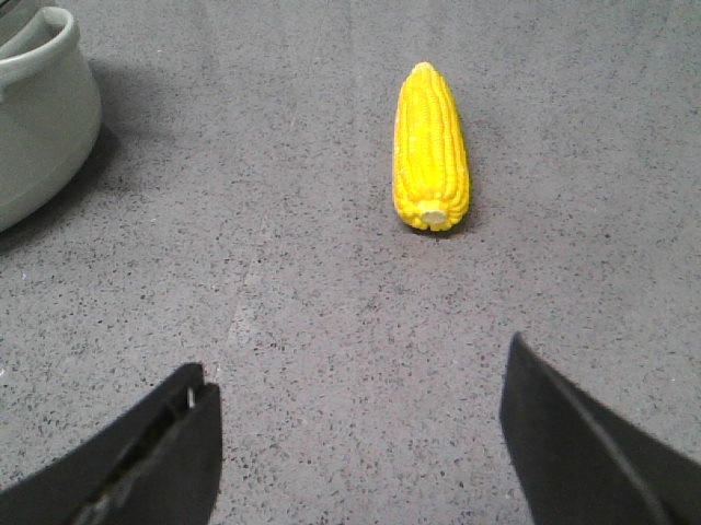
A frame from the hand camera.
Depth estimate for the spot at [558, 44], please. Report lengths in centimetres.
Seen from the camera, the spot at [558, 44] lies at a depth of 53.5 cm.
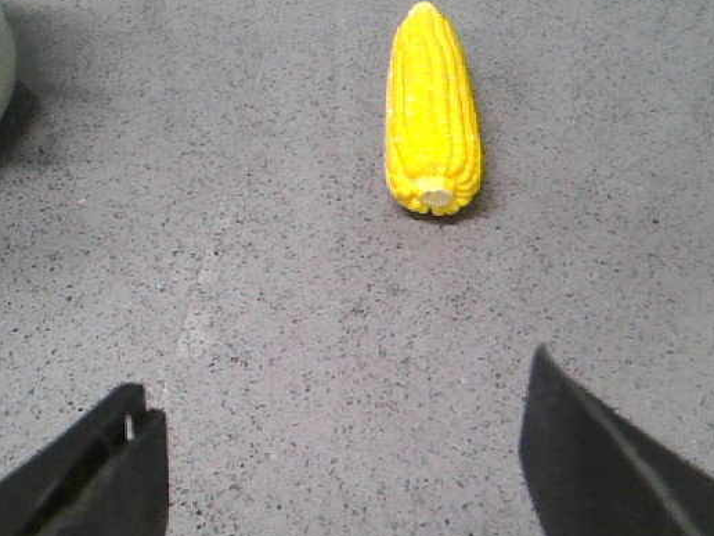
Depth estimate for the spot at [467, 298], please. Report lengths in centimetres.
Seen from the camera, the spot at [467, 298] lies at a depth of 34.5 cm.
